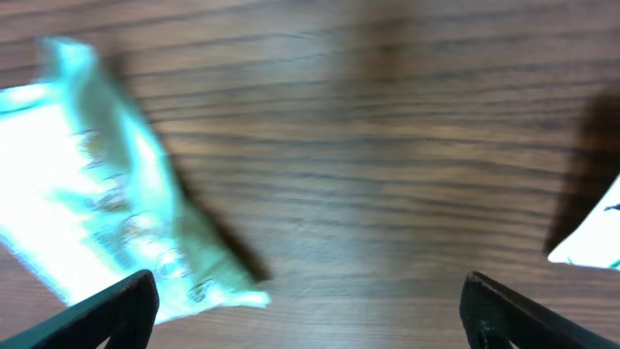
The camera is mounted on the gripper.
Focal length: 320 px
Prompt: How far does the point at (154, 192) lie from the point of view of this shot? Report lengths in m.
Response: 0.124 m

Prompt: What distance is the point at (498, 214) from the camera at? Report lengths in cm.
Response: 12.4 cm

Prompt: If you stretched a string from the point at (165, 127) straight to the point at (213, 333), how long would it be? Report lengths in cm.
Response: 12.3 cm

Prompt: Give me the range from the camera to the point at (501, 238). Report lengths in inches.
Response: 5.1 in

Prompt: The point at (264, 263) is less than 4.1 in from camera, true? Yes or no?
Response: no

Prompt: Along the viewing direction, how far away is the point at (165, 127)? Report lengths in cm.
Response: 12.5 cm

